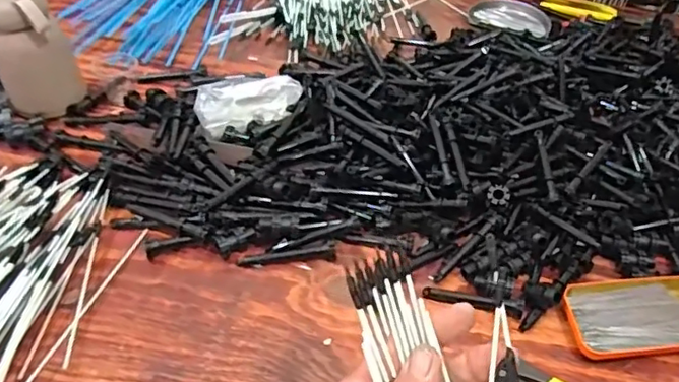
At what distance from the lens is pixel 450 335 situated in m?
0.32

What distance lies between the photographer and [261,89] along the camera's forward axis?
2.419 ft

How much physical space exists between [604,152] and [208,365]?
45.3cm

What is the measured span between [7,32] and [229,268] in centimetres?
34.7

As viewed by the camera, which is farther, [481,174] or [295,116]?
[295,116]

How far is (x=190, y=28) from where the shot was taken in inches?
35.09

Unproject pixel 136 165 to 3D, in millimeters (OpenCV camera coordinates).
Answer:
(-215, -28, 687)

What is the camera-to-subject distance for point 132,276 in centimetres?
59.4

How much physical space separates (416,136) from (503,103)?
117mm

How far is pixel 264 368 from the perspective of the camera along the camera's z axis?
1.711 ft

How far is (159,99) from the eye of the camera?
75.7 centimetres

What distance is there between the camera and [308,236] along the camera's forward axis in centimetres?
60.1

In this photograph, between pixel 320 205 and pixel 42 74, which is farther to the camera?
pixel 42 74

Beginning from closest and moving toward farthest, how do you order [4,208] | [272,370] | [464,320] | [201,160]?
[464,320] < [272,370] < [4,208] < [201,160]

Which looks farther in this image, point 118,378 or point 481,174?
point 481,174

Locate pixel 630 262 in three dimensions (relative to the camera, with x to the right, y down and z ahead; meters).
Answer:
(0.292, 0.072, 0.568)

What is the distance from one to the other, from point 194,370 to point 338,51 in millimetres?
504

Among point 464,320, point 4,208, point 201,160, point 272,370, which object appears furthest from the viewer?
point 201,160

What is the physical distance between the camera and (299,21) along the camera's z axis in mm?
889

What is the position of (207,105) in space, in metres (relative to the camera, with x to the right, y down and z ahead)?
(-0.149, -0.100, 0.724)

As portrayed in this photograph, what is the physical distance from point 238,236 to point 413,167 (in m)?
0.19

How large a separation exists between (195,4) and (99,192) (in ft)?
1.31

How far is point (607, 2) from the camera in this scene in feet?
3.28
